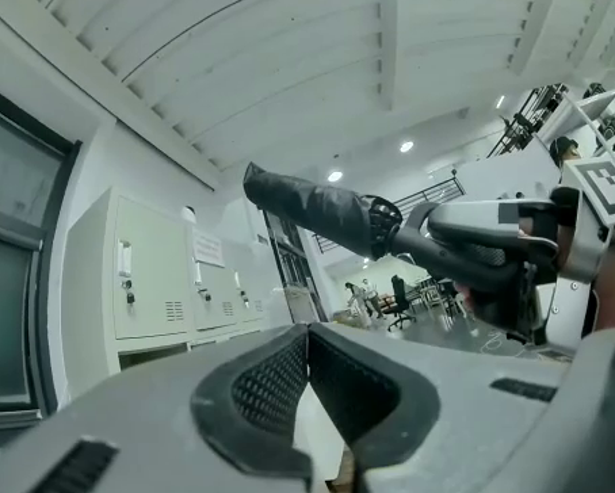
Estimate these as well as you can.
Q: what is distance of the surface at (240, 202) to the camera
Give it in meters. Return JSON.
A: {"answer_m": 2.48}
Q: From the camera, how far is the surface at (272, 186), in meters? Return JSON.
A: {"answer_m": 0.27}
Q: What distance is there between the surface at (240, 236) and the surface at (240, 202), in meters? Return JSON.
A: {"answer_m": 0.54}
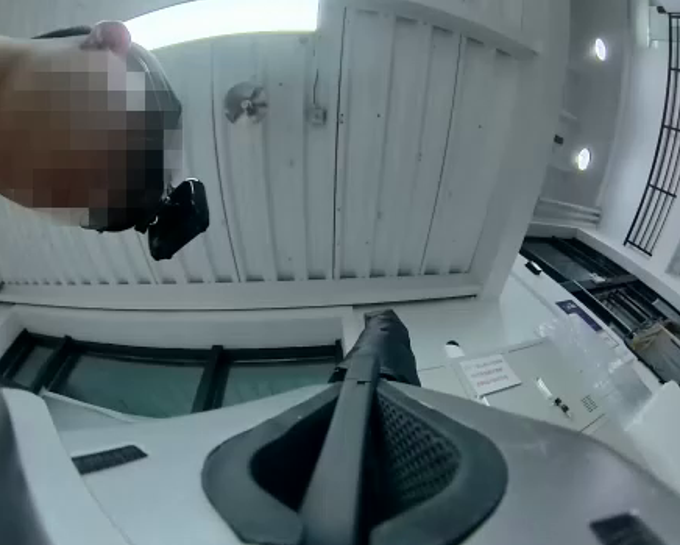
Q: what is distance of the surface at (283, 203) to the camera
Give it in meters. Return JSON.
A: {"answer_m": 1.49}
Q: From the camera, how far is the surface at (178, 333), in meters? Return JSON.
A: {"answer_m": 1.60}
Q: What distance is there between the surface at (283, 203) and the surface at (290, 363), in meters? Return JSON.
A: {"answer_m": 1.18}
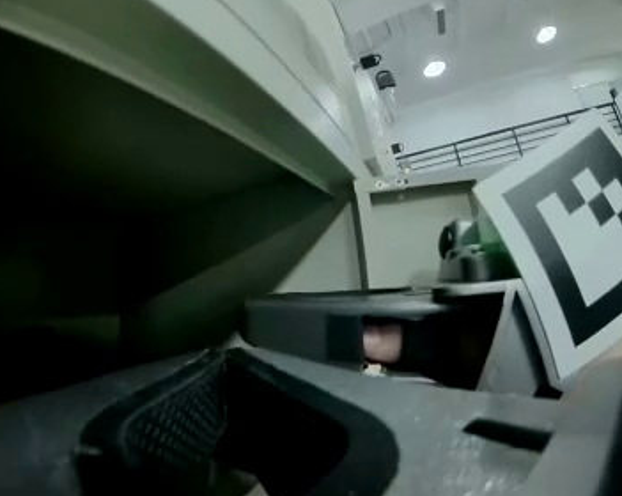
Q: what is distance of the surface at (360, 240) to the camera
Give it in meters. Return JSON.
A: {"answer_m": 0.22}
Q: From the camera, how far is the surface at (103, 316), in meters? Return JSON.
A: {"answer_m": 0.35}
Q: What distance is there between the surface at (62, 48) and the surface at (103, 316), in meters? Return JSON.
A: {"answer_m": 0.44}
